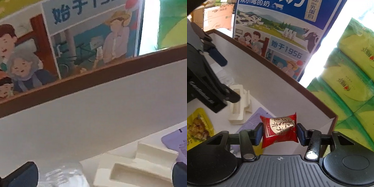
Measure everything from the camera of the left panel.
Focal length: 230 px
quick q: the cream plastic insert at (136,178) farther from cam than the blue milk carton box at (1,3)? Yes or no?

yes

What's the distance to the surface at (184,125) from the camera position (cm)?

22.5 centimetres

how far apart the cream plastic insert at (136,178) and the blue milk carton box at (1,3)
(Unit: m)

0.166 metres

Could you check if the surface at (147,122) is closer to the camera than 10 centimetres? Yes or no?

no

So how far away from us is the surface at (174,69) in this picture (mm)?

148 millimetres

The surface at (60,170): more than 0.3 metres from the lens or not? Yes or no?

no

